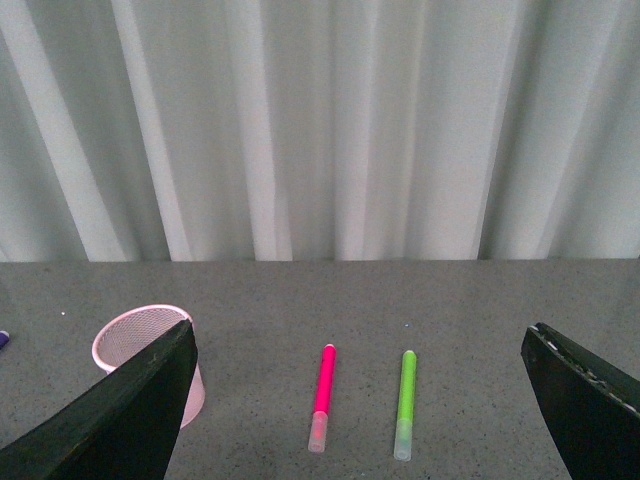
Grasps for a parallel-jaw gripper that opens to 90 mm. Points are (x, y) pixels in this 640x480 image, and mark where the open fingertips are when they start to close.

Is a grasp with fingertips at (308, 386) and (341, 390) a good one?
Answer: Yes

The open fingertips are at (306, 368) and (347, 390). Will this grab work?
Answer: Yes

